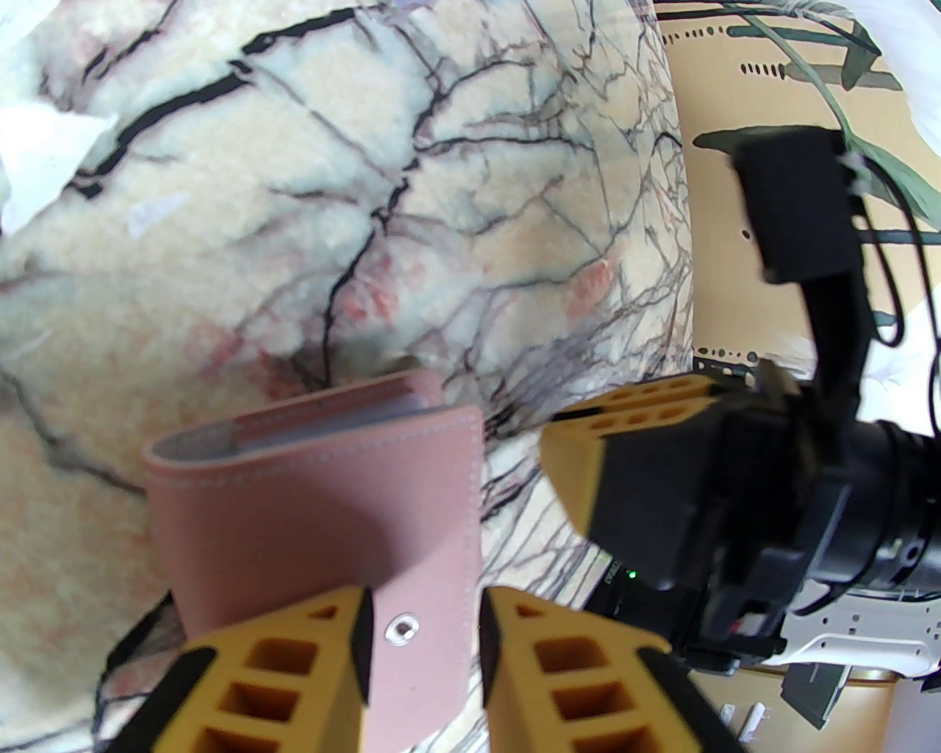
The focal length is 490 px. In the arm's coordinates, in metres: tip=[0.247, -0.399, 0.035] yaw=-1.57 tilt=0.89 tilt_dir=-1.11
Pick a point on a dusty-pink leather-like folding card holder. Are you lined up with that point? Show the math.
Dusty-pink leather-like folding card holder: at (276, 506)
Going straight down, the gripper lands at: (389, 581)
Gap right in the picture ≈ -0.023 m
Gap up in the picture ≈ 0.024 m
Picture right, in the arm's axes = (cos(yaw), sin(yaw)) = (cos(-1.57), sin(-1.57)) = (0.001, -1.000)
Picture up, in the arm's axes = (-sin(yaw), cos(yaw)) = (1.000, 0.001)
Move = gap right · picture right + gap up · picture up = -0.023 · (0.001, -1.000) + 0.024 · (1.000, 0.001) = (0.024, 0.023) m
Goal = tip + move = (0.247, -0.399) + (0.024, 0.023) = (0.271, -0.376) m
Length of the move = √(0.024² + 0.023²) = 0.033 m
Lined up (within 0.02 m)? 0.033 ≥ 0.02, so no
